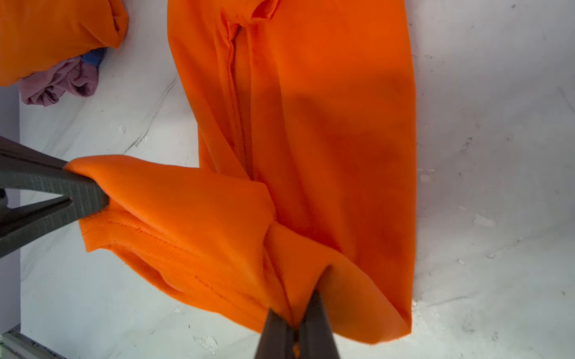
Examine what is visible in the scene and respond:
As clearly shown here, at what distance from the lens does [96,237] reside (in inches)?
6.25

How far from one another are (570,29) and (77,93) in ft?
1.584

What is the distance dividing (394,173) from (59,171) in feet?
0.611

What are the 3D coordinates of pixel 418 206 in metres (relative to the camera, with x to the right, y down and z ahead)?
(0.081, 0.015, 0.166)

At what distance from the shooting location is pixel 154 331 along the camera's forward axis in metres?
0.308

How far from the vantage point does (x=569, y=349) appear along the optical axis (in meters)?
0.136

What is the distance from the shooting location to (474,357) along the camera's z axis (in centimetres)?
15.7

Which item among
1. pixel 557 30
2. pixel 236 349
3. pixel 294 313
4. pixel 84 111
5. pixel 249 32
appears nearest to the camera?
pixel 294 313

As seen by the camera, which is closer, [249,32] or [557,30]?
[557,30]

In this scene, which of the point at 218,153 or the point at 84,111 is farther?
the point at 84,111

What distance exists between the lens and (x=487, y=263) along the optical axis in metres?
0.150

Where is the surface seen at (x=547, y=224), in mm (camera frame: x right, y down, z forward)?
(132, 21, 136)

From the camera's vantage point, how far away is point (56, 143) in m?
0.427

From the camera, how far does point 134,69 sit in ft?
1.029

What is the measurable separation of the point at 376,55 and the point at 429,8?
41mm

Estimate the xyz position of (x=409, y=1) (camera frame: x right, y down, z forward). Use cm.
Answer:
(7.7, -10.6, 16.0)

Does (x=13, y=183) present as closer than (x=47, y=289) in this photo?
Yes

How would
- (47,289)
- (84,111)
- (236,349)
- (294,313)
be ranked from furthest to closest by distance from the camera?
1. (47,289)
2. (84,111)
3. (236,349)
4. (294,313)

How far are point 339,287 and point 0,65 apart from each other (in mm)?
472

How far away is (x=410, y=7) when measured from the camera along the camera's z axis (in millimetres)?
160

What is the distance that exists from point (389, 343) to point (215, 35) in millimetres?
248

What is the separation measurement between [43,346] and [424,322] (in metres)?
0.583

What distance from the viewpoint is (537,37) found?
0.131m
